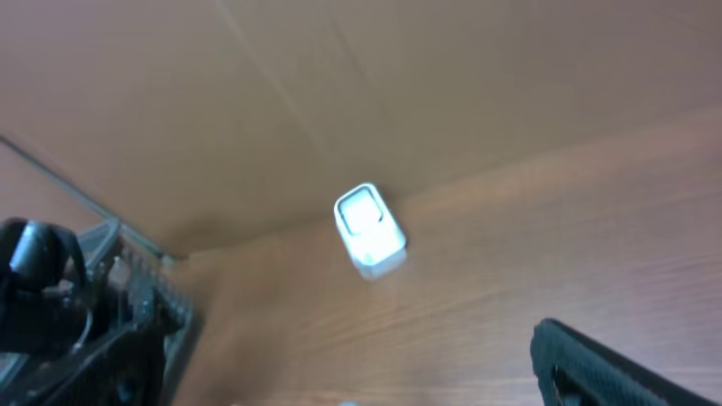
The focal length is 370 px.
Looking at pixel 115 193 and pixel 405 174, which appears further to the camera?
pixel 115 193

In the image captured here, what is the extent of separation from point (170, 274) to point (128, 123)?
49.2cm

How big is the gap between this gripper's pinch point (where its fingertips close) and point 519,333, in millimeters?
445

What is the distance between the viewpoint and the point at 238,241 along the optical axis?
966 mm

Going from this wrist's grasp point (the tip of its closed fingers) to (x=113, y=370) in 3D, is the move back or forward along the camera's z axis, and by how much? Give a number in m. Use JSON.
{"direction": "back", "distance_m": 0.020}

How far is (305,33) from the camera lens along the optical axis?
0.54 meters

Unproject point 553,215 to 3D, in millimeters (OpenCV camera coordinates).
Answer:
(298, 22, 554)

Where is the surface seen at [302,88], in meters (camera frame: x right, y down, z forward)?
(-0.091, -0.188, 0.609)

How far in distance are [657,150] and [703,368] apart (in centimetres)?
31.9

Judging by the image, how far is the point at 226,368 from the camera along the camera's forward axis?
684mm

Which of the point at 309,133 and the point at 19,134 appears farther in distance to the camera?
the point at 19,134

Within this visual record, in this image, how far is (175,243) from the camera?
1.01m

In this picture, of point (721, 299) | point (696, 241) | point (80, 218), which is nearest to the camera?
point (721, 299)

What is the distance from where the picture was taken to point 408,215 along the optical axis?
2.340 feet

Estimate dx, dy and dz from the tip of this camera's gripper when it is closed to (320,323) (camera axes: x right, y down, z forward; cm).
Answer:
(-6.4, 17.9, 54.8)

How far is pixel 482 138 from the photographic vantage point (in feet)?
2.05

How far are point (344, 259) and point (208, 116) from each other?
1.231 feet

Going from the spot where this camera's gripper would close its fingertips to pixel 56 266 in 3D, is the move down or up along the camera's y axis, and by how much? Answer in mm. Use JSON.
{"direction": "down", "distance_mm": 35}

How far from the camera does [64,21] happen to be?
22.75 inches

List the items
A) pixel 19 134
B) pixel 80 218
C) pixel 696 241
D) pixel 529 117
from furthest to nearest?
pixel 80 218, pixel 19 134, pixel 529 117, pixel 696 241

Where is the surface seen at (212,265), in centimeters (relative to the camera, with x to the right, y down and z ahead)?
(-38.2, 16.9, 96.2)

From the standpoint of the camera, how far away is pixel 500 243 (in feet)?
1.87

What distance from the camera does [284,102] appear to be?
634 mm

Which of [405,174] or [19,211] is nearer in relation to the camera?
[405,174]

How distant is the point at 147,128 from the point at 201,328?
1.444ft

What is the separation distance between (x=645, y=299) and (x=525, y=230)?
175 millimetres

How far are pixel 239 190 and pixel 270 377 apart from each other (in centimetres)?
39.7
